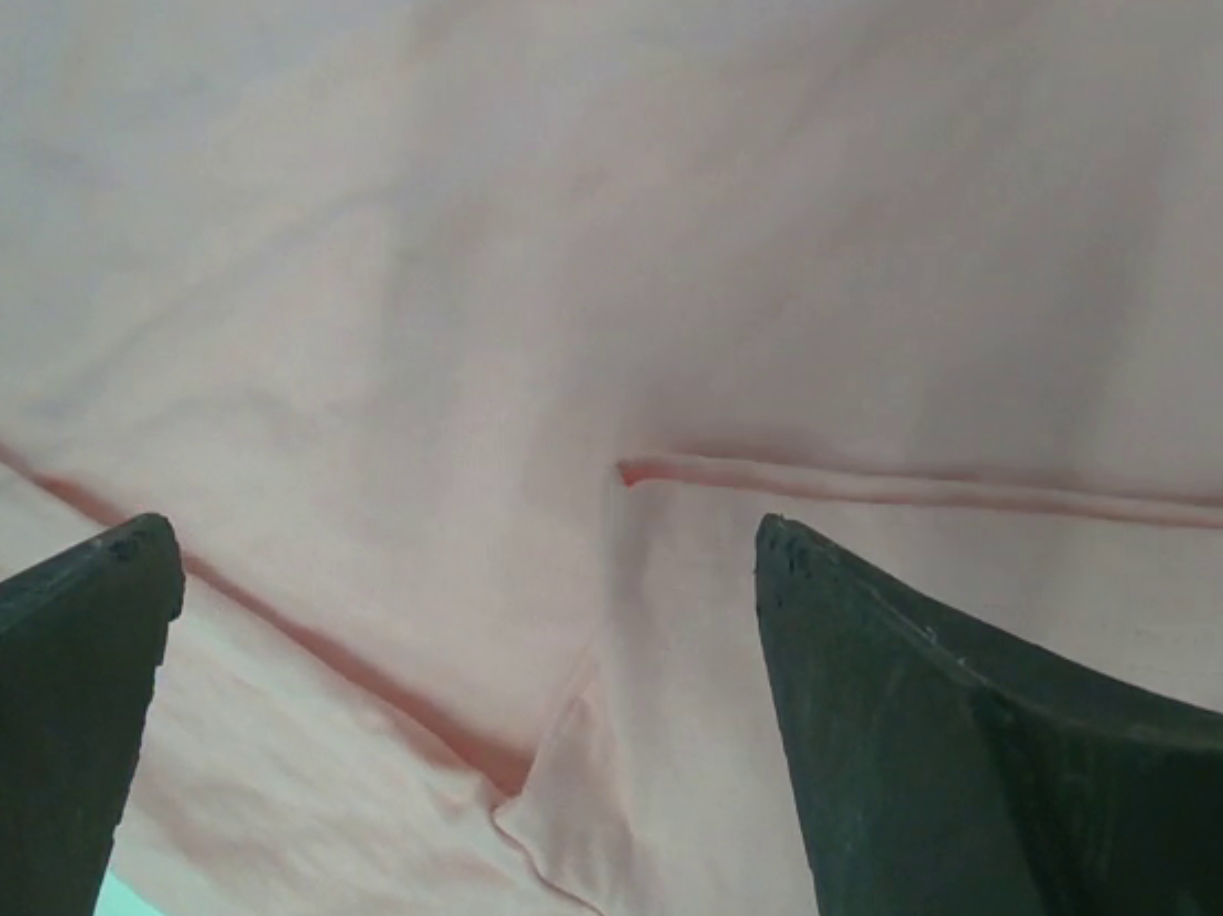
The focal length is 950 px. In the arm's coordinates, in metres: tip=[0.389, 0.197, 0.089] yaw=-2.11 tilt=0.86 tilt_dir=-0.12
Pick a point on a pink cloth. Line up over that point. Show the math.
Pink cloth: pixel (286, 222)
Spot straight below the gripper: (611, 475)
Offset right in the image ≈ -0.088 m
Offset up in the image ≈ 0.061 m
Image right, in the arm's axes = (cos(yaw), sin(yaw)) = (cos(-2.11), sin(-2.11)) = (-0.513, -0.858)
Image up, in the arm's axes = (-sin(yaw), cos(yaw)) = (0.858, -0.513)
Move = offset right × image right + offset up × image up = -0.088 × (-0.513, -0.858) + 0.061 × (0.858, -0.513) = (0.097, 0.044) m
New position = tip + move = (0.389, 0.197) + (0.097, 0.044) = (0.486, 0.241) m
Length of the move = √(0.097² + 0.044²) = 0.107 m
Lined up before the move (within 0.02 m)? 0.107 ≥ 0.02, so no
